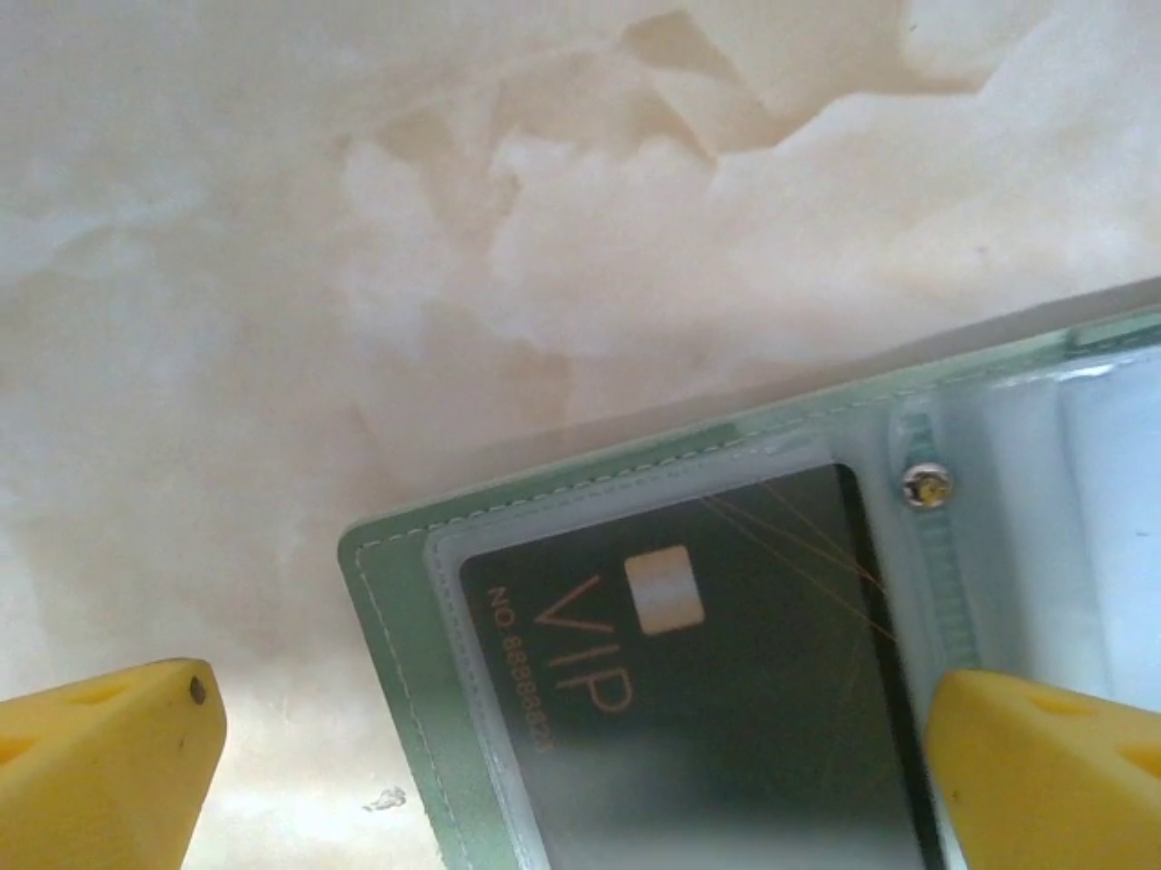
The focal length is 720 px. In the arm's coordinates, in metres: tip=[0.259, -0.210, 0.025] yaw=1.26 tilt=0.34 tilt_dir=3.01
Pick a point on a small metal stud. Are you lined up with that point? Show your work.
Small metal stud: at (927, 484)
Spot straight below the gripper: (576, 685)
Offset right in the picture: about 0.048 m
Offset up in the picture: about 0.028 m
Picture right, in the arm's axes = (cos(yaw), sin(yaw)) = (cos(1.26), sin(1.26)) = (0.306, 0.952)
Picture up, in the arm's axes = (-sin(yaw), cos(yaw)) = (-0.952, 0.306)
Move = offset right * picture right + offset up * picture up = 0.048 * (0.306, 0.952) + 0.028 * (-0.952, 0.306) = (-0.012, 0.054) m
Goal = tip + move = (0.259, -0.210) + (-0.012, 0.054) = (0.247, -0.156) m
Length of the move = sqrt((-0.012)^2 + 0.054^2) = 0.055 m
Lined up (within 0.02 m)? 0.055 >= 0.02, so no
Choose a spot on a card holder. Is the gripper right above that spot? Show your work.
Card holder: at (390, 599)
Spot straight below the gripper: (576, 685)
Offset right in the picture: about -0.026 m
Offset up in the picture: about 0.010 m
Picture right, in the arm's axes = (cos(yaw), sin(yaw)) = (cos(1.26), sin(1.26)) = (0.306, 0.952)
Picture up, in the arm's axes = (-sin(yaw), cos(yaw)) = (-0.952, 0.306)
Move = offset right * picture right + offset up * picture up = -0.026 * (0.306, 0.952) + 0.010 * (-0.952, 0.306) = (-0.017, -0.022) m
Goal = tip + move = (0.259, -0.210) + (-0.017, -0.022) = (0.242, -0.232) m
Length of the move = sqrt((-0.017)^2 + (-0.022)^2) = 0.028 m
Lined up (within 0.02 m)? 0.028 >= 0.02, so no
